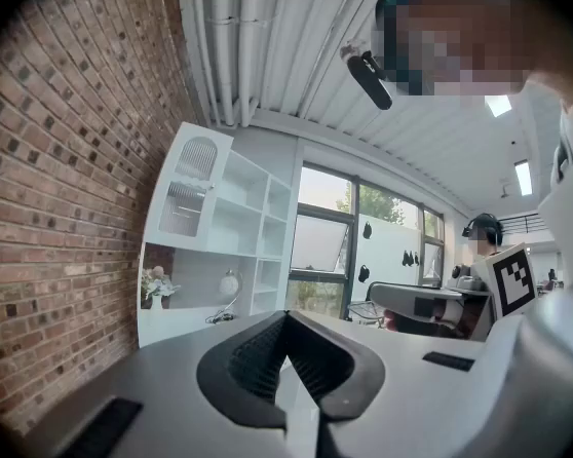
am i right that the point at <345, 128> is further from camera than the point at <288, 276>
(1) No
(2) Yes
2
Who is nearer to the camera, the point at <211, 143> or the point at <247, 240>?
(1) the point at <211, 143>
(2) the point at <247, 240>
1
Is the point at <428, 199> more in the foreground than the point at <219, 220>?
(1) Yes
(2) No
2
the point at <267, 122> further than 0.9 metres from cam
(1) Yes
(2) No
1
Find the real distance, not the image one, between the point at <247, 240> and the point at <345, 128>.
(1) 3.80 metres
(2) 1.85 metres
(3) 7.78 metres
(4) 0.91 metres
2
How far would I have to move to get from the point at <288, 276> to the point at <219, 220> in a straight line?
(1) 0.45 metres
(2) 0.79 metres
2
